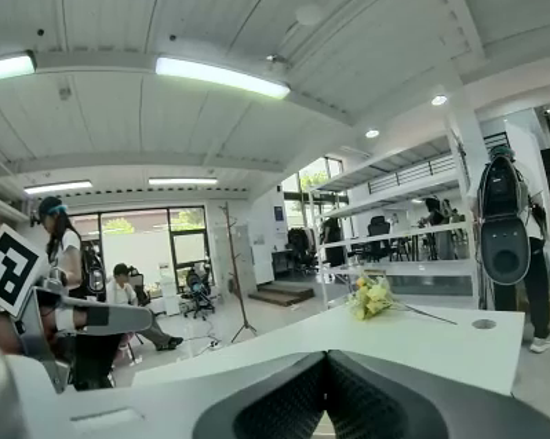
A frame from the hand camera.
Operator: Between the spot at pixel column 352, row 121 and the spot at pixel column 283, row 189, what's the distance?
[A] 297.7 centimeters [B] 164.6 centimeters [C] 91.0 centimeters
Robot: [A] 297.7 centimeters
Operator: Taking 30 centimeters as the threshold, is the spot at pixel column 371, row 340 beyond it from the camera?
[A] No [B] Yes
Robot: [B] Yes
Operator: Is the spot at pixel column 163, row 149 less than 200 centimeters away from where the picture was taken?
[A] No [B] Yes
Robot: [A] No
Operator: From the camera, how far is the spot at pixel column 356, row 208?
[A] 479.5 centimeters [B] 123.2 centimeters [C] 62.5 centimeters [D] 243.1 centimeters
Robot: [D] 243.1 centimeters
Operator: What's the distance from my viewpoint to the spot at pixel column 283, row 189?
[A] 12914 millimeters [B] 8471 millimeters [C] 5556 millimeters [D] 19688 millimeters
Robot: [C] 5556 millimeters
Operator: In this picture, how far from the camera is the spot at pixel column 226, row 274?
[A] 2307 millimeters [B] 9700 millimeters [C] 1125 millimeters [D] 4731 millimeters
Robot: [D] 4731 millimeters
